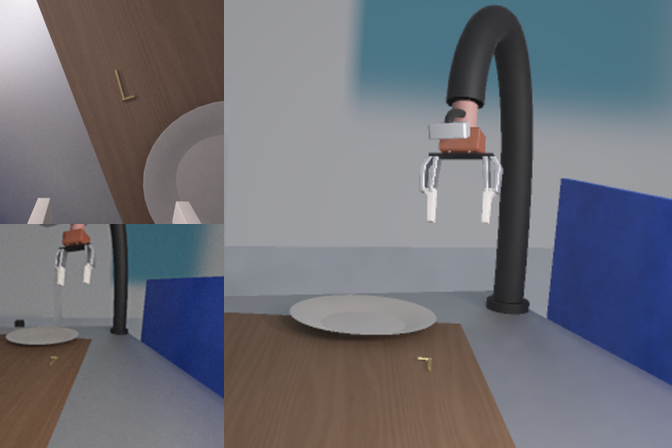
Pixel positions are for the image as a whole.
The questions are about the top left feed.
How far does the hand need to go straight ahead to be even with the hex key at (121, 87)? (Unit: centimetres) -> 22.7 centimetres
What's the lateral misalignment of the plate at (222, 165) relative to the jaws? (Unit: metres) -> 0.191 metres to the right
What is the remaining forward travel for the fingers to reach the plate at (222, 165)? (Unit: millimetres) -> 177 millimetres
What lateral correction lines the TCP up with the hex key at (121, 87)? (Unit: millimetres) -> 26 millimetres to the right
